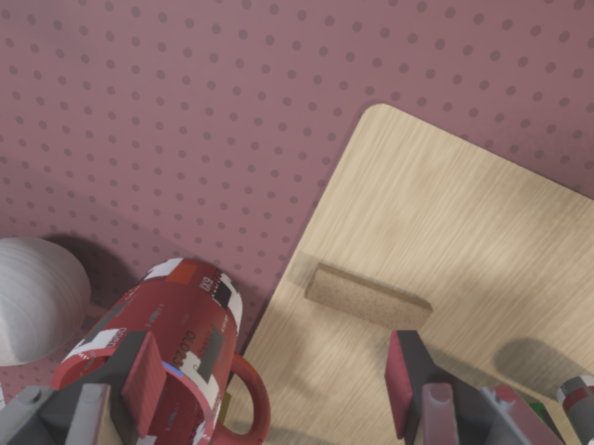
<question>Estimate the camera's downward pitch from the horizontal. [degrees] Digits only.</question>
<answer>64</answer>
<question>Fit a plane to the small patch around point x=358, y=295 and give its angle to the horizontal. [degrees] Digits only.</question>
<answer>0</answer>
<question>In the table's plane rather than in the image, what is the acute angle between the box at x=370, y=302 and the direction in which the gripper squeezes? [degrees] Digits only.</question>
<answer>22</answer>
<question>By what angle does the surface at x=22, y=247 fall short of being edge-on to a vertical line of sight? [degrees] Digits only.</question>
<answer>4</answer>
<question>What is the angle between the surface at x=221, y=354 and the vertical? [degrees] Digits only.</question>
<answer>3</answer>
